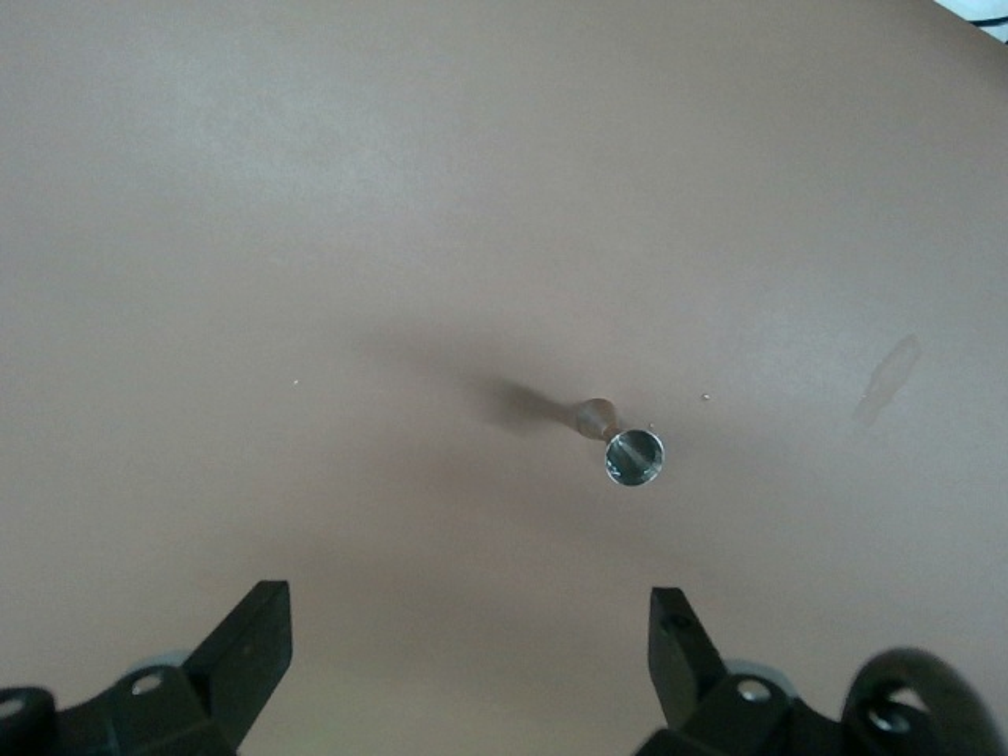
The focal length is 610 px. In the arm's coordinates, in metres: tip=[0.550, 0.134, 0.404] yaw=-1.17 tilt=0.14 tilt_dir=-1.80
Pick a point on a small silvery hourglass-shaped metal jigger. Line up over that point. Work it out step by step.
Small silvery hourglass-shaped metal jigger: pixel (635, 452)
Going straight down, the gripper lands at: (446, 377)
Error right in the picture ≈ 0.148 m
Error up in the picture ≈ -0.052 m
Picture right, in the arm's axes = (cos(yaw), sin(yaw)) = (cos(-1.17), sin(-1.17)) = (0.390, -0.921)
Picture up, in the arm's axes = (-sin(yaw), cos(yaw)) = (0.921, 0.390)
Move = error right × picture right + error up × picture up = 0.148 × (0.390, -0.921) + (-0.052) × (0.921, 0.390) = (0.010, -0.157) m
Target = tip + move = (0.550, 0.134) + (0.010, -0.157) = (0.560, -0.023) m
Length of the move = √(0.010² + (-0.157)²) = 0.157 m
Already lined up (within 0.02 m)? 0.157 ≥ 0.02, so no
